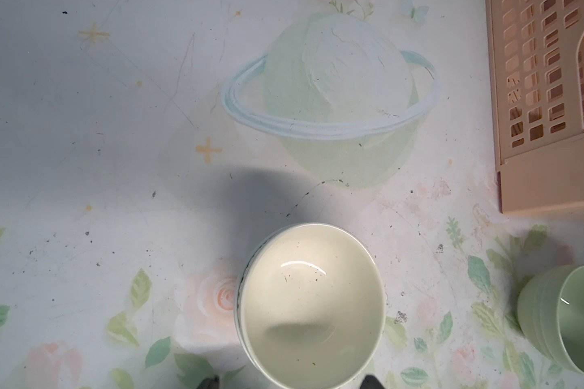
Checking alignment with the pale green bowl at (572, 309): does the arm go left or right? right
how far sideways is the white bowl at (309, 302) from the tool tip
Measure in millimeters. 20 mm to the right
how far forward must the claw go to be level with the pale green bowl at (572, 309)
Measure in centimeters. 20.0 cm
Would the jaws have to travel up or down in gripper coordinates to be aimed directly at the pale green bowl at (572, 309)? down
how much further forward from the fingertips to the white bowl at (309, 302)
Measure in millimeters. 144 mm
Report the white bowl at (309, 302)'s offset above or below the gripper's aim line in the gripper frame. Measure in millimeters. 96 mm down
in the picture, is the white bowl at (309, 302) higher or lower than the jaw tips higher
